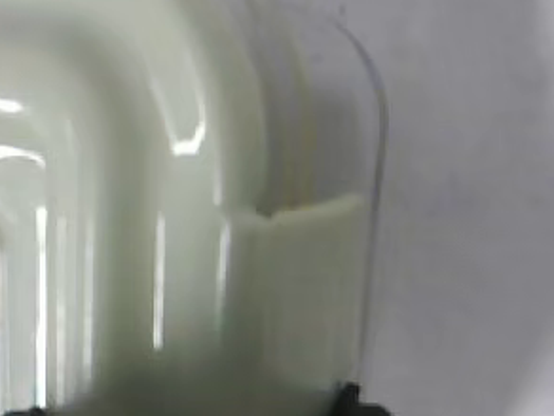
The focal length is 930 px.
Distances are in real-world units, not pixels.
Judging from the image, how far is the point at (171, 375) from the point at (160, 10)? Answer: 3.7 centimetres.
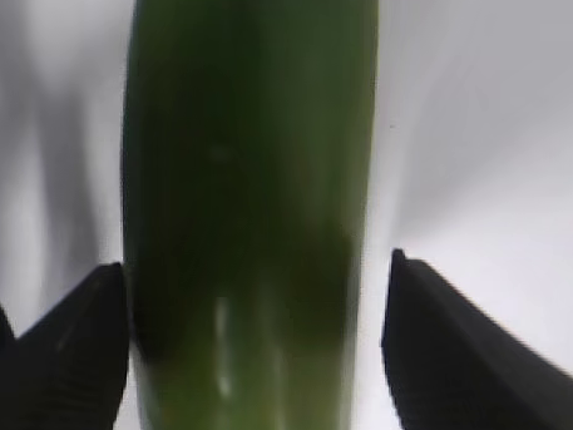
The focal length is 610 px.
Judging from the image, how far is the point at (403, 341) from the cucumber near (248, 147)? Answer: 4.4 centimetres.
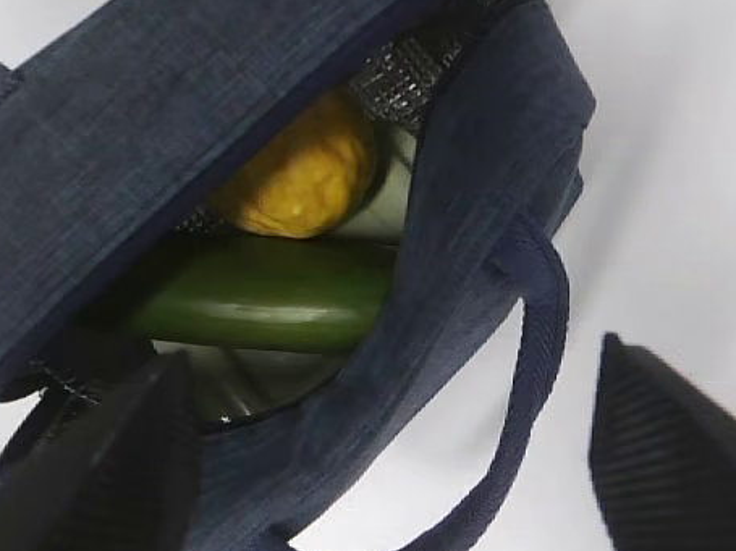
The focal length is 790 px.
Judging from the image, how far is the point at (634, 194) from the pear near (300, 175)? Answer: 18.9 centimetres.
